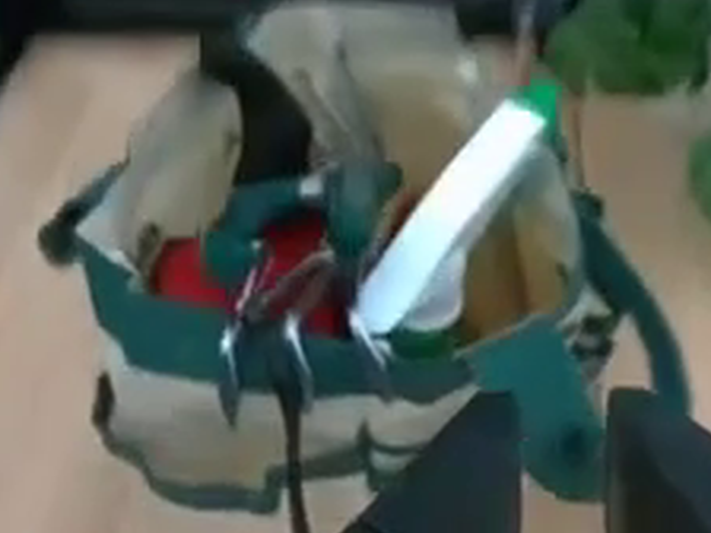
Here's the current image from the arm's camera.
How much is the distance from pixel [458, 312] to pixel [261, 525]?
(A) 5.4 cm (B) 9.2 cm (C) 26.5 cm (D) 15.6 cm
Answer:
D
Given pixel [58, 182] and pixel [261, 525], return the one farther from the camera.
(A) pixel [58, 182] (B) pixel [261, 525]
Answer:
A
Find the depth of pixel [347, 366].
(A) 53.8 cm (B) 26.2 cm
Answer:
B
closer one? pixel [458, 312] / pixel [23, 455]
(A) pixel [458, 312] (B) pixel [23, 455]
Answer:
A
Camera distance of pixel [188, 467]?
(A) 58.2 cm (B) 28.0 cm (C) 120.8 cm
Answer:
B
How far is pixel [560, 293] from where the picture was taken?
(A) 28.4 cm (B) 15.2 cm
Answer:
A
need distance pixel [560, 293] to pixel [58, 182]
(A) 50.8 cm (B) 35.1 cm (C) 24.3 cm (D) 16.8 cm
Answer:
B
